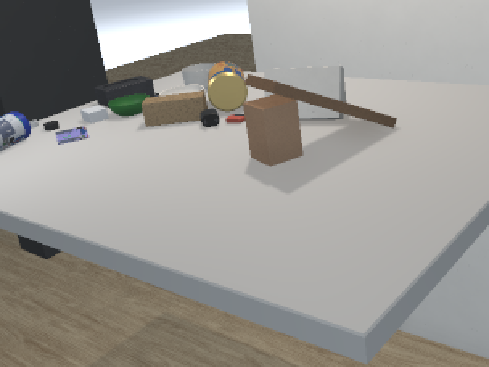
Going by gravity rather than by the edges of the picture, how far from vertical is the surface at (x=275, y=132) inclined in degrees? 0
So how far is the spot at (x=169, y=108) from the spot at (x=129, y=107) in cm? 11.6
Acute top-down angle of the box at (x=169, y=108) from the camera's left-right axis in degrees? 3
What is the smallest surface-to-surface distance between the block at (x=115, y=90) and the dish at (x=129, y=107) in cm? 4.4
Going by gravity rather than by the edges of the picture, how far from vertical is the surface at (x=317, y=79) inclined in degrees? 25
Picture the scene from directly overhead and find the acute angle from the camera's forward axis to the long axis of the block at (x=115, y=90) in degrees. 60
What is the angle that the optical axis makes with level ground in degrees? 22
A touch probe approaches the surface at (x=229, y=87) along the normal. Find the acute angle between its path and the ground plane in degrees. 0
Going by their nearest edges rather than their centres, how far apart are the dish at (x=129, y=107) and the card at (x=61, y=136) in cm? 6.0
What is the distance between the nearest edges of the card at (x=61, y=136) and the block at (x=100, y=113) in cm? 1.6
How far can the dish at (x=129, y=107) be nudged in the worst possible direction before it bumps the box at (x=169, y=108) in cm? 4.5
